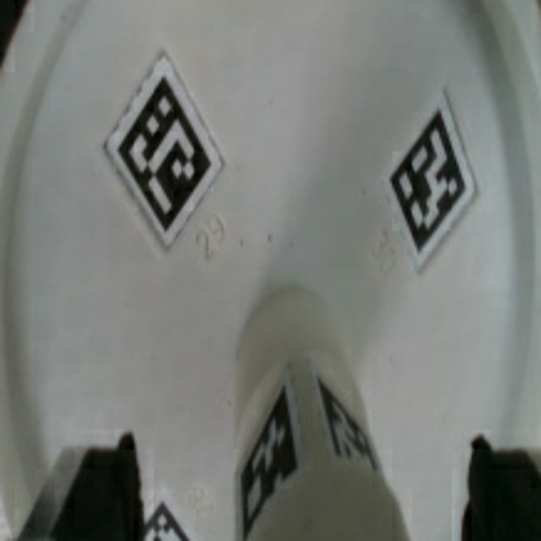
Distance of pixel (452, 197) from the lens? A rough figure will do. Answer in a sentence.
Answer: The distance from the camera to pixel (452, 197) is 14 centimeters.
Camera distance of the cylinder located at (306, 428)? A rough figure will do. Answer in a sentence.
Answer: Relative to the camera, the cylinder located at (306, 428) sits at a depth of 10 centimeters.
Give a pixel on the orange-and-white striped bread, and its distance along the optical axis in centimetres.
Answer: No orange-and-white striped bread in view, so I can't say.
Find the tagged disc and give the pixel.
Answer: (269, 142)
